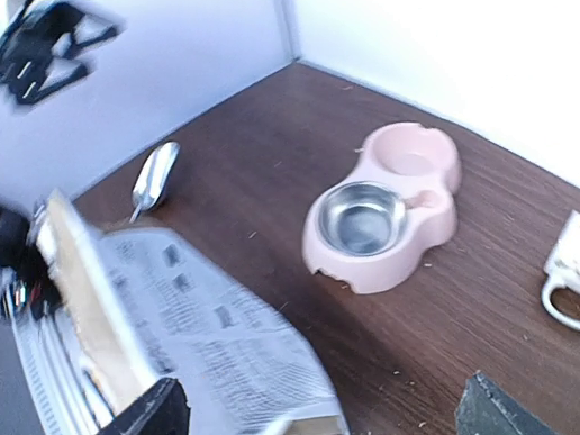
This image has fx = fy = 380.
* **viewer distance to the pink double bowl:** 517 mm
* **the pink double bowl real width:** 154 mm
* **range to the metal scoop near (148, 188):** 593 mm
